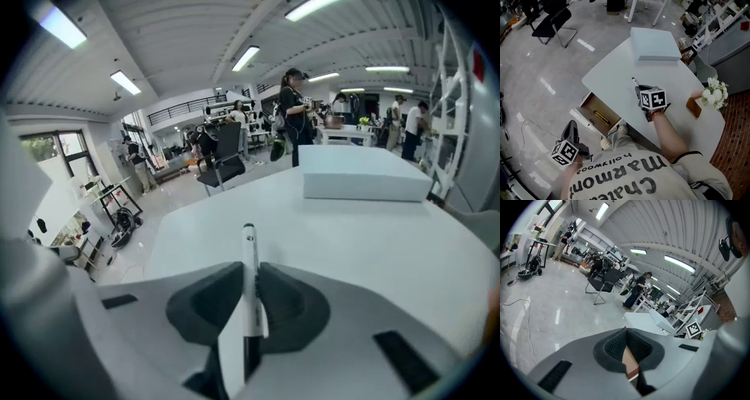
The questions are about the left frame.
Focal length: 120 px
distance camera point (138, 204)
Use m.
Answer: About 2.4m from the camera.
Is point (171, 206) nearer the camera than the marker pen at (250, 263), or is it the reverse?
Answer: The marker pen at (250, 263) is nearer.
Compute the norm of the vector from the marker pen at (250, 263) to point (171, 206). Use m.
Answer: The distance is about 2.3m.
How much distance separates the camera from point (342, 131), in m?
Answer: The camera is 1.0m from point (342, 131).
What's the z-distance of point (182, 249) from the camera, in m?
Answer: Roughly 0.2m.
